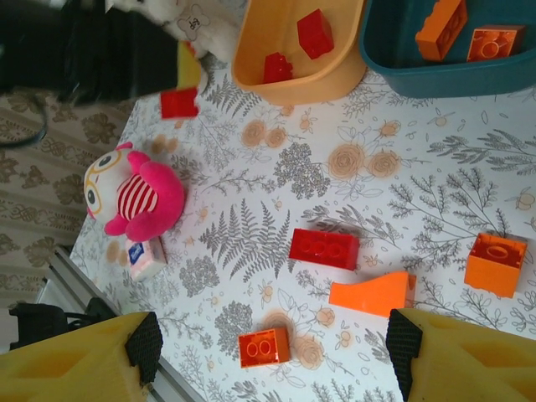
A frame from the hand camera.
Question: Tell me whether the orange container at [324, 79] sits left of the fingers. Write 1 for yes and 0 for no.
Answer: 0

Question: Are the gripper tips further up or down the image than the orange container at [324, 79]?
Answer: Down.

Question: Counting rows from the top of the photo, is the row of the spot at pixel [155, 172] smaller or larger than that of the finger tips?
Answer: Smaller.

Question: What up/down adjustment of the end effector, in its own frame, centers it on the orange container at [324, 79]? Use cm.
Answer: Up: 4.4cm.

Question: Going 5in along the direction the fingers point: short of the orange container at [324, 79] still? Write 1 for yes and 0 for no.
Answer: 1

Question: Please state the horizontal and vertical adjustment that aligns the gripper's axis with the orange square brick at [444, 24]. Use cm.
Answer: Right: 15.9cm, up: 9.2cm.

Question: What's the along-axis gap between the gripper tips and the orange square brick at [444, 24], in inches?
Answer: 10.4in.

